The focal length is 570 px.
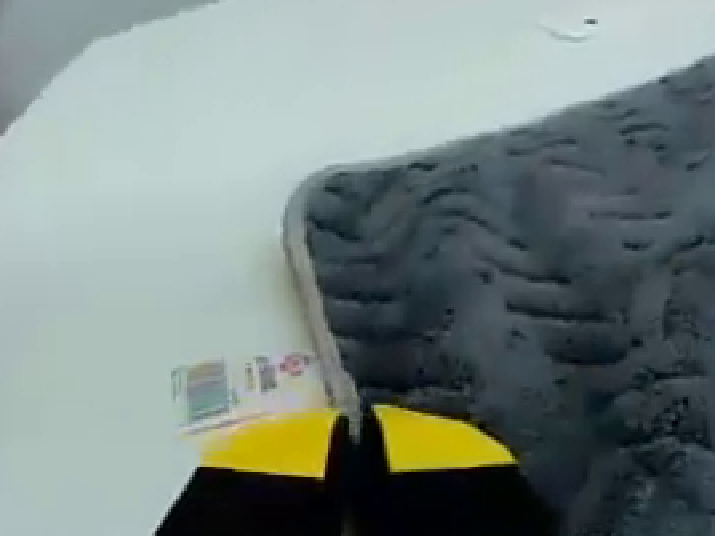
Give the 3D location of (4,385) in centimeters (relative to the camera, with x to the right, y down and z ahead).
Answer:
(-12.4, 4.8, 17.0)

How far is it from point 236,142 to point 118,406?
17.6 cm

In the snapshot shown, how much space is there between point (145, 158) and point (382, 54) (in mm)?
173

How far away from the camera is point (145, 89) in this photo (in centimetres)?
43.7

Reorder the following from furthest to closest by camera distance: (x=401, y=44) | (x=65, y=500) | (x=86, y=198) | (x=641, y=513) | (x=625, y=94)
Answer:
(x=401, y=44)
(x=86, y=198)
(x=625, y=94)
(x=65, y=500)
(x=641, y=513)

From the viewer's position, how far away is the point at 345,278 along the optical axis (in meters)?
0.170

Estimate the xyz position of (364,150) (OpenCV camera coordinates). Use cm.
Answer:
(0.3, -5.3, 25.2)

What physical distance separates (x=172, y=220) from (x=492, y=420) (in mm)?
172

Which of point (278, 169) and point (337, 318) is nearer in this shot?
point (337, 318)

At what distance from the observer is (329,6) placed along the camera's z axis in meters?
0.536

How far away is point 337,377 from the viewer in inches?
5.57

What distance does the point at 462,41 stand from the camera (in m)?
0.347

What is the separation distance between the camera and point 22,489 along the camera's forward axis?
13.3 cm

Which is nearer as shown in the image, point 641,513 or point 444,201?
point 641,513

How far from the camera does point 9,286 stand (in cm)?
22.3

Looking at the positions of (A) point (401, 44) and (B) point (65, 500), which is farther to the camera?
(A) point (401, 44)

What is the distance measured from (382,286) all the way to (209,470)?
8.6cm

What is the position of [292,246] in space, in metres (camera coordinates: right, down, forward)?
(-0.022, -0.007, 0.188)

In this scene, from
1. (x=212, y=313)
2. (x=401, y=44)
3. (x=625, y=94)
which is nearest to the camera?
(x=212, y=313)

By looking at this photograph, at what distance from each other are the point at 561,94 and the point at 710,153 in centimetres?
9.3

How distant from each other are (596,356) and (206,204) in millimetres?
180

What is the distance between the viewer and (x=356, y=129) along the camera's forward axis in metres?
0.273

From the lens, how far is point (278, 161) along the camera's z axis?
262 mm
